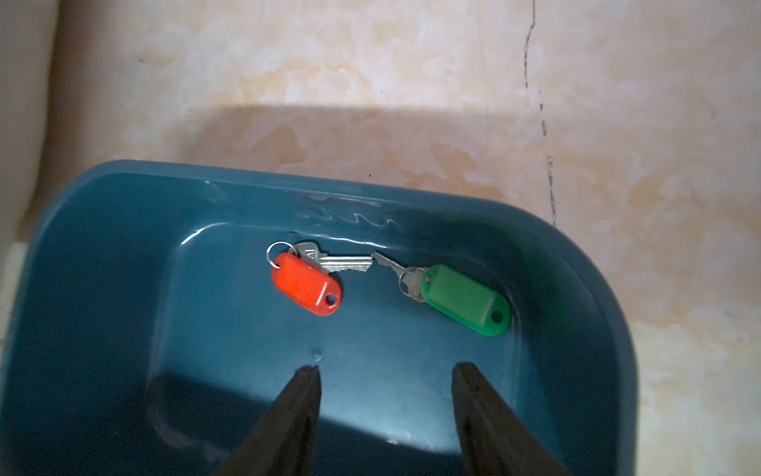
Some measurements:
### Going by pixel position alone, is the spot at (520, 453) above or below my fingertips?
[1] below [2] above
1

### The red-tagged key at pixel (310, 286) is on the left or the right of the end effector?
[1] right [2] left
2

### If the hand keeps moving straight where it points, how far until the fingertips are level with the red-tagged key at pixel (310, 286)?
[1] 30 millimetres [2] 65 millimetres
2

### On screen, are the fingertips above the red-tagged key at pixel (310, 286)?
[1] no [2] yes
1

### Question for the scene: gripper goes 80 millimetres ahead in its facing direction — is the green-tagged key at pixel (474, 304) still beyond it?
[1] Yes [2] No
2

